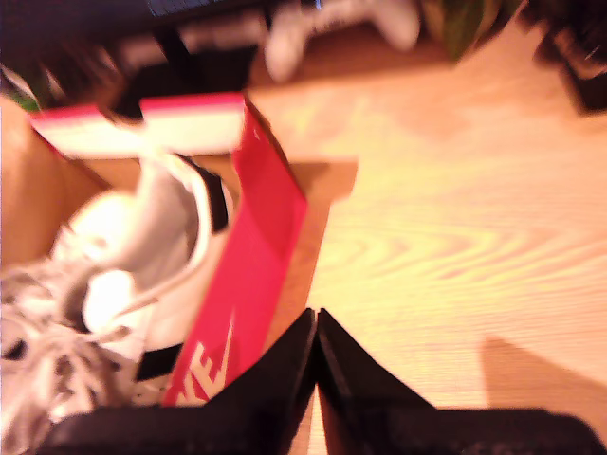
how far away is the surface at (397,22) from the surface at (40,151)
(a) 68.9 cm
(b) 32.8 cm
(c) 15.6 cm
b
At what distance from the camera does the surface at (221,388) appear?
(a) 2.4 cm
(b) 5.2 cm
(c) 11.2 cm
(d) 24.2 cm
d
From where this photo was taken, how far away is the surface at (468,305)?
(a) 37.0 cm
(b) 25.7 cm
b
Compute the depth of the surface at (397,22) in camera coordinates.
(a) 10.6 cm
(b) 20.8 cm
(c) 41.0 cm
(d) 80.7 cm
c
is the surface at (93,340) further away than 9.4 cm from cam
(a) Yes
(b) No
a
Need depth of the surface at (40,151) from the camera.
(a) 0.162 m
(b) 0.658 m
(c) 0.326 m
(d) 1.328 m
c
